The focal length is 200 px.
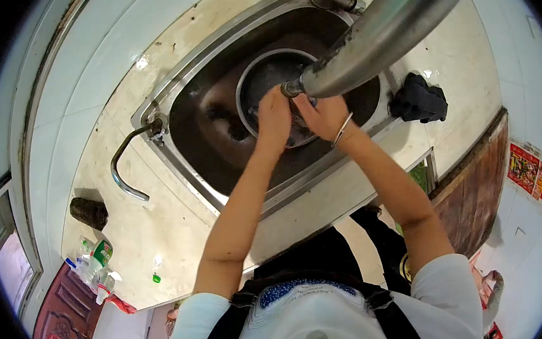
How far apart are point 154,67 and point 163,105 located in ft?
0.285

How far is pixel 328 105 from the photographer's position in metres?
0.264

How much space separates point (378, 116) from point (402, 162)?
5.84 inches

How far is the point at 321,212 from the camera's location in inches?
17.98

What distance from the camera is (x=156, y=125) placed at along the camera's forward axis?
0.352 metres

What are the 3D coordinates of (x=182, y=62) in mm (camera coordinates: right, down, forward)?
(-167, -200, 300)

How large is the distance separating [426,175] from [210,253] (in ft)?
2.190

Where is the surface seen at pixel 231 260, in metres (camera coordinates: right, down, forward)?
(-0.062, 0.140, 0.276)

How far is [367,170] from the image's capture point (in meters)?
0.283

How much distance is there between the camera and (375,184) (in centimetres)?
28.2

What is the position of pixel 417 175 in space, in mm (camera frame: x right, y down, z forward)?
(529, 17, 565)

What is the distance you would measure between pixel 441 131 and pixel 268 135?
486mm

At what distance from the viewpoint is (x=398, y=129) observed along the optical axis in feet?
1.228

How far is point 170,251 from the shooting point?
1.596ft

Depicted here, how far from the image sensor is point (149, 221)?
44.0 cm

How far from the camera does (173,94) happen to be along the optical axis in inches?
13.40
